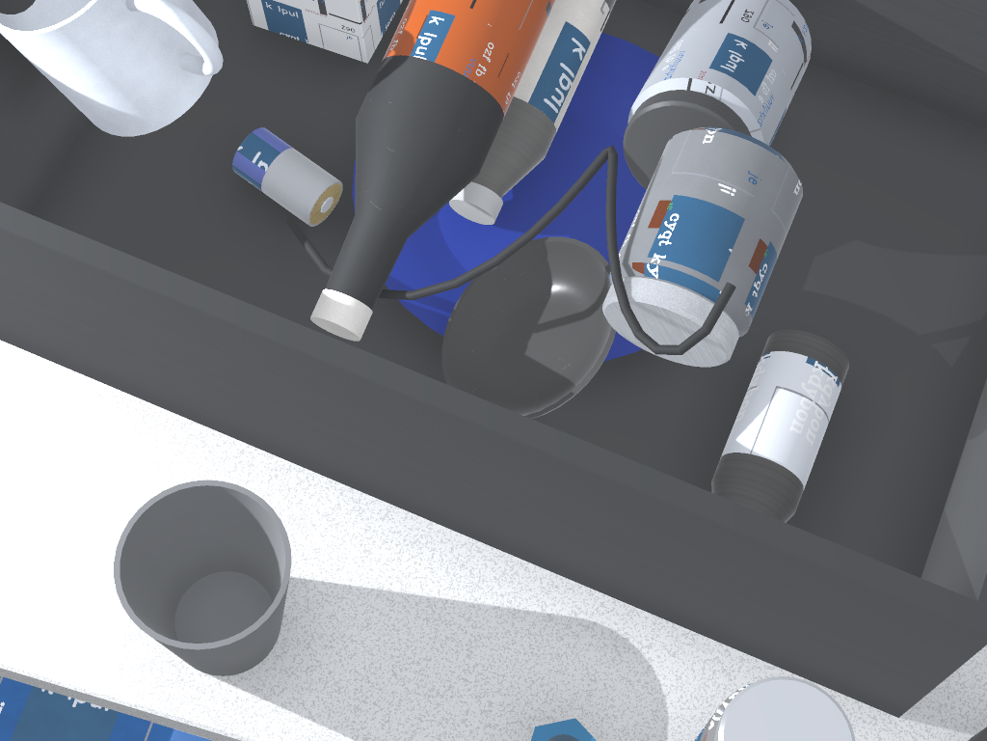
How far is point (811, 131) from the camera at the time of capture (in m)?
1.063

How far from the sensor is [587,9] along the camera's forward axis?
101.0 centimetres

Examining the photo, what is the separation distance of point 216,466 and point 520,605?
193 millimetres

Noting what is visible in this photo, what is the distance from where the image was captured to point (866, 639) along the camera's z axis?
2.716 feet

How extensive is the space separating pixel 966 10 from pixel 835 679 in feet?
1.318

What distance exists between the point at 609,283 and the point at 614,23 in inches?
9.87

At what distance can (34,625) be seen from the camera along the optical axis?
91.5 cm

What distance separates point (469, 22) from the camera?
2.993ft

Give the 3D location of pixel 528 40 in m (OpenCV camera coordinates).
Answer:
(0.020, -0.186, 0.936)

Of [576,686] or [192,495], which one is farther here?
[576,686]

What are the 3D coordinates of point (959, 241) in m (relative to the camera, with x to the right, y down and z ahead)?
(0.291, -0.080, 1.034)

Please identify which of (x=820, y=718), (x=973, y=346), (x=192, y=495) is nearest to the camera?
(x=820, y=718)

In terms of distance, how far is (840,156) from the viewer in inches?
41.58

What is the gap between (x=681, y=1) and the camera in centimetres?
108.3

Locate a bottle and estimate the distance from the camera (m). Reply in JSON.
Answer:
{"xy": [425, 134], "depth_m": 0.900}

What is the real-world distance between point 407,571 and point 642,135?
28.0 centimetres

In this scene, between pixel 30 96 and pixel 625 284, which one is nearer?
pixel 625 284

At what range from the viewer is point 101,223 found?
1.015 m
